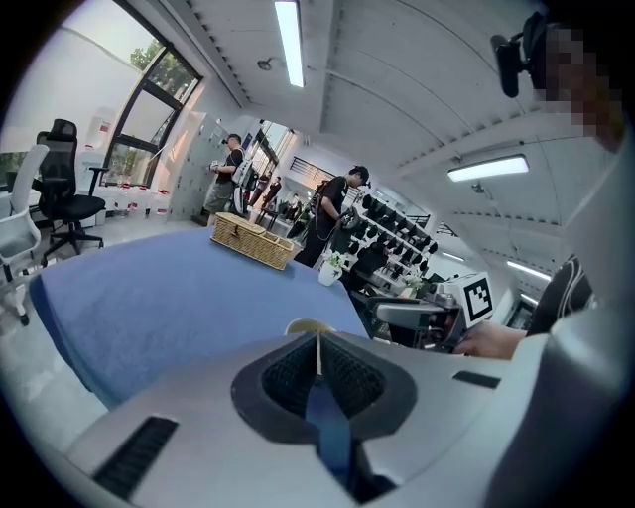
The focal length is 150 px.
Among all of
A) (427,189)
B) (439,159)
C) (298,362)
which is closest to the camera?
(298,362)

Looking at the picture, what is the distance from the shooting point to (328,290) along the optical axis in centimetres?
61.0

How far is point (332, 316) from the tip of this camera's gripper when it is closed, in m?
0.353

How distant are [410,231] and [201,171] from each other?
4132mm

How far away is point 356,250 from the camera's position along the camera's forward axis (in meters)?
2.671

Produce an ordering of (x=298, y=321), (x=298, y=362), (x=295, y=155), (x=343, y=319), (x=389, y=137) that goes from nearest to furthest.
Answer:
(x=298, y=362)
(x=298, y=321)
(x=343, y=319)
(x=389, y=137)
(x=295, y=155)

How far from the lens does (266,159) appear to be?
13.738 ft

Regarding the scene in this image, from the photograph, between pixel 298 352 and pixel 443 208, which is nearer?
pixel 298 352

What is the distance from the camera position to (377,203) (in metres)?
2.469

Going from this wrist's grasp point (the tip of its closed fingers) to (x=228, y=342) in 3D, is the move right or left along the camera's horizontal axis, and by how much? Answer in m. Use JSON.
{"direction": "left", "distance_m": 0.150}

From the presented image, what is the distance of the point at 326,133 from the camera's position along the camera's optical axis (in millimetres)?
2642

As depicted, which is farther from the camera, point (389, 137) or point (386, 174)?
point (386, 174)

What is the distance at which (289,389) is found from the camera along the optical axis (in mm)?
69

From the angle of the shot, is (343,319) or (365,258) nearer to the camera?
(343,319)

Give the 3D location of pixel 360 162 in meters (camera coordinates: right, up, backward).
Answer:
(0.980, 2.035, -2.891)

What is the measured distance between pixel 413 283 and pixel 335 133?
3.189m

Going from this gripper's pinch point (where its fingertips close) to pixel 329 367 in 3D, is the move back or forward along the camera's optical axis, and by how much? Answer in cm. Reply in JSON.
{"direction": "back", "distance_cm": 2.2}

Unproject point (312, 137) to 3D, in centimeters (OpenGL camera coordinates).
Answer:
(-8.0, 257.7, -277.4)

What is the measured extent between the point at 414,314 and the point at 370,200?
103.14 inches

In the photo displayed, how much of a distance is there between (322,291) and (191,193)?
3092mm

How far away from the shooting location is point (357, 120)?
1997 millimetres

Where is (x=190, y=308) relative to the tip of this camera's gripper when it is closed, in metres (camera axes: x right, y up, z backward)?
(-0.236, -0.043, -0.109)

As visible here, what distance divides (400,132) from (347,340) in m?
2.947

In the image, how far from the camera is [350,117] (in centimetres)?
199.7

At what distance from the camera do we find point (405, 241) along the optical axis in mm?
2664

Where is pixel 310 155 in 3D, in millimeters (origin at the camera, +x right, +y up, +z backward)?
(-174, 3089, -4116)

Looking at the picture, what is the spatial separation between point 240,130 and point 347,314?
4.577m
